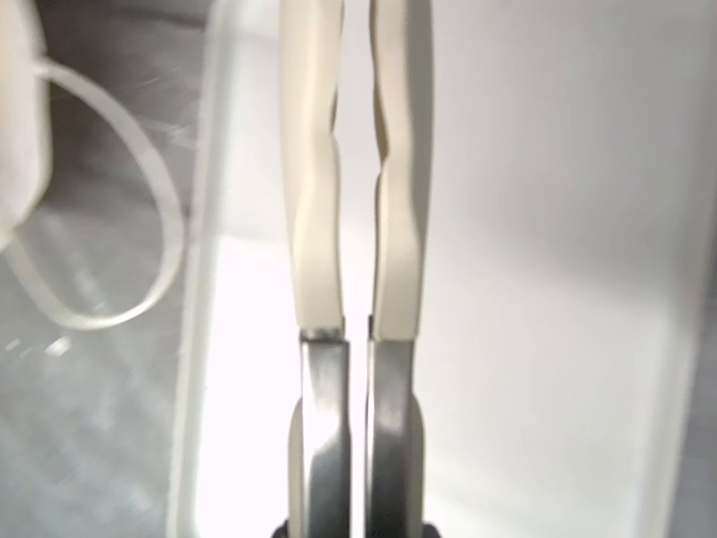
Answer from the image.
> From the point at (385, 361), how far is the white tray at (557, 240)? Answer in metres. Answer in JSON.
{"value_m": 0.153}
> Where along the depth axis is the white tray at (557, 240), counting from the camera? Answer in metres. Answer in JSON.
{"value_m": 0.200}
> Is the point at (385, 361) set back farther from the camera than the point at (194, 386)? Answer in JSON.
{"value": false}
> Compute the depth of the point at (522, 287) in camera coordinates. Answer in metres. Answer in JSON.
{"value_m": 0.204}
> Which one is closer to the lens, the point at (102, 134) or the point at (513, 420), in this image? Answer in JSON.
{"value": "point at (513, 420)"}
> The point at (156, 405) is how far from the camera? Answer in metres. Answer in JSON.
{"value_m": 0.257}
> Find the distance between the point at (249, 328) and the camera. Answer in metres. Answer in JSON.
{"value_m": 0.238}
